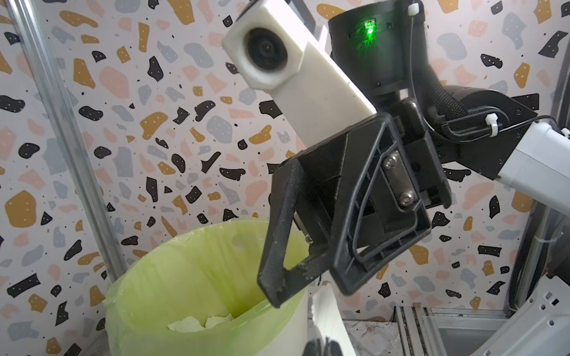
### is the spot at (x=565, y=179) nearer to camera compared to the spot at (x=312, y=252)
Nope.

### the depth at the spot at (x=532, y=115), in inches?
Seen from the camera, the spot at (x=532, y=115) lies at a depth of 8.3 inches.

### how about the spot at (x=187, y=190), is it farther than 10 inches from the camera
Yep.

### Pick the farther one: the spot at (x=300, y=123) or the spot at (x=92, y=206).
When the spot at (x=300, y=123) and the spot at (x=92, y=206) are compared by camera distance, the farther is the spot at (x=92, y=206).

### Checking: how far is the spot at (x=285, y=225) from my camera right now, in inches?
Seen from the camera, the spot at (x=285, y=225) lies at a depth of 5.6 inches.

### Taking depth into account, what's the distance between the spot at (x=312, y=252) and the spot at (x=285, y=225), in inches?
The segment joining the spot at (x=312, y=252) and the spot at (x=285, y=225) has a length of 1.4 inches.

